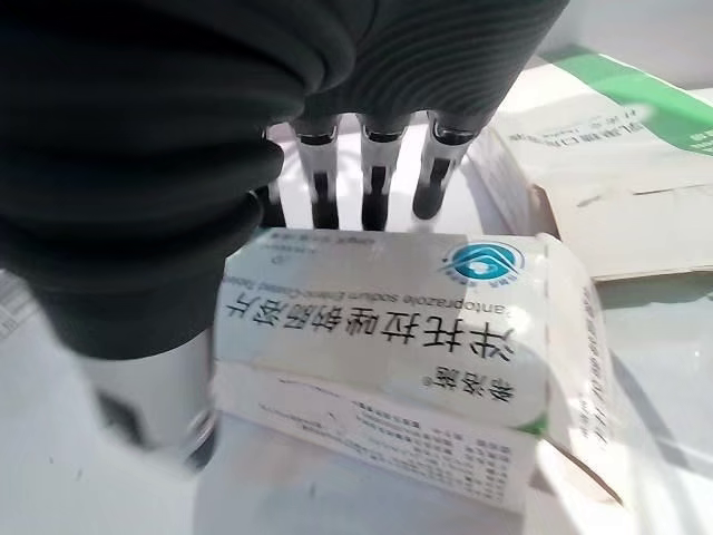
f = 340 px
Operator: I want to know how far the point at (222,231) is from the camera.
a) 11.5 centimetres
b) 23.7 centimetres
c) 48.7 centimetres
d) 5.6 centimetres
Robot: d
